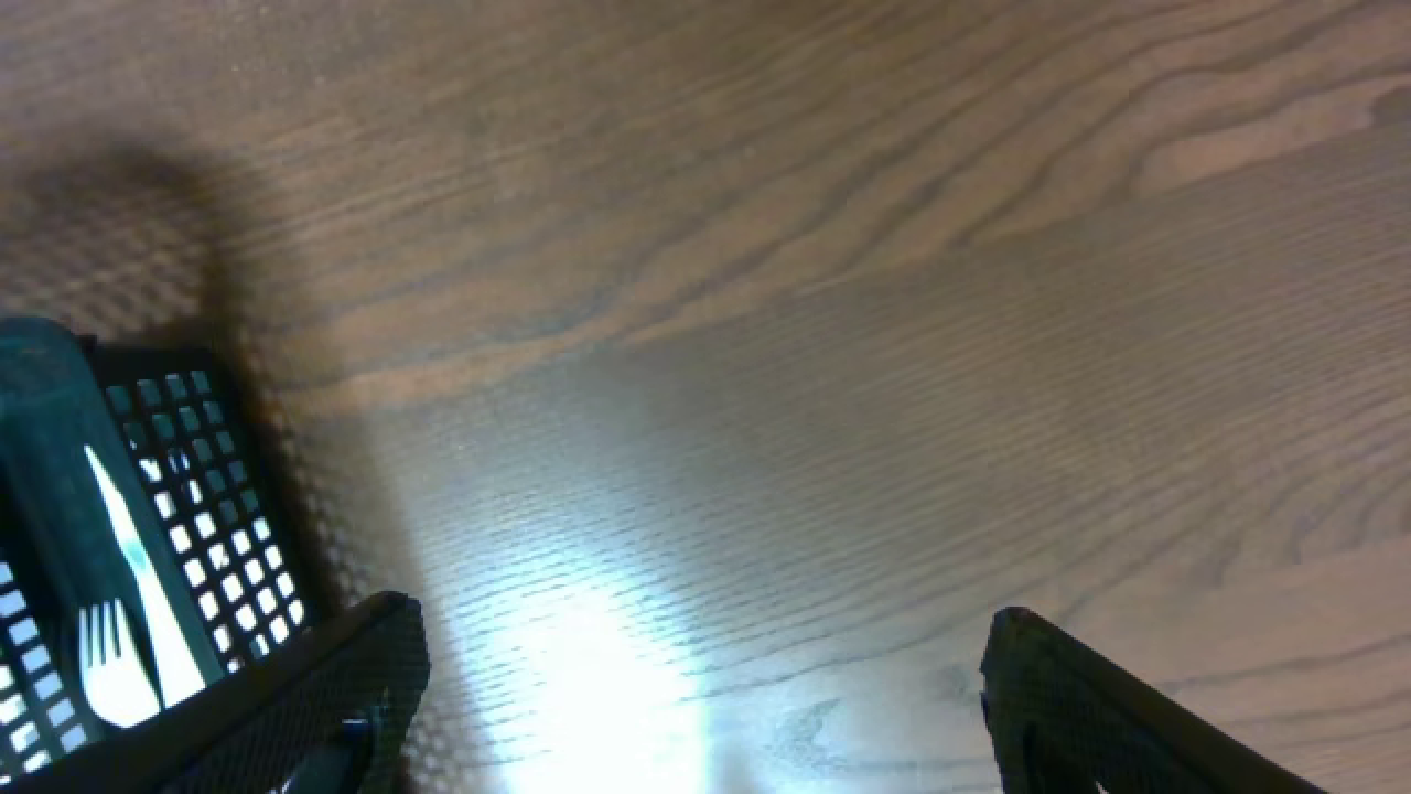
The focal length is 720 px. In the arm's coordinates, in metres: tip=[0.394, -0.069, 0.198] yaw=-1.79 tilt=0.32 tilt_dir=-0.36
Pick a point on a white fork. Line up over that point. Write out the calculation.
White fork: at (120, 693)
Where the gripper would land: (678, 420)
Error right in the picture ≈ -0.235 m
Error up in the picture ≈ -0.117 m
Picture right, in the arm's axes = (cos(yaw), sin(yaw)) = (cos(-1.79), sin(-1.79)) = (-0.217, -0.976)
Picture up, in the arm's axes = (-sin(yaw), cos(yaw)) = (0.976, -0.217)
Move = error right · picture right + error up · picture up = -0.235 · (-0.217, -0.976) + (-0.117) · (0.976, -0.217) = (-0.063, 0.255) m
New position = tip + move = (0.394, -0.069) + (-0.063, 0.255) = (0.331, 0.186) m
Distance to move = √((-0.063)² + 0.255²) = 0.263 m
Already lined up (within 0.02 m)? 0.263 ≥ 0.02, so no
